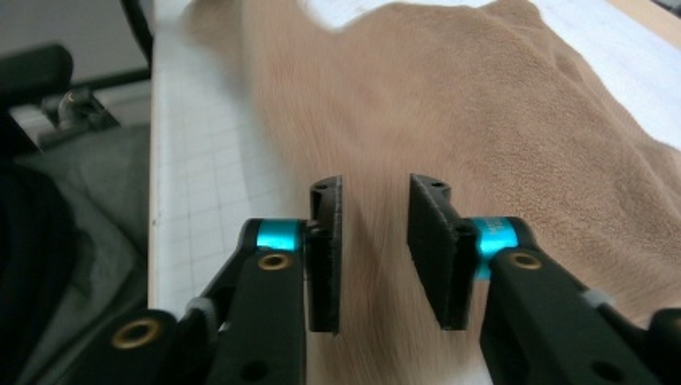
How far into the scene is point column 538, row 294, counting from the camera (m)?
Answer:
0.058 m
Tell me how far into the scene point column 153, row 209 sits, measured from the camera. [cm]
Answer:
26.8 cm
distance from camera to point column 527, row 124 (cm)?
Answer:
22.5 cm
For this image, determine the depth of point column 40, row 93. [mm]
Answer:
397 mm
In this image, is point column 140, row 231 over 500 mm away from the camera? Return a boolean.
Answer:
false
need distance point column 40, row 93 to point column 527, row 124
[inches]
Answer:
19.7 in
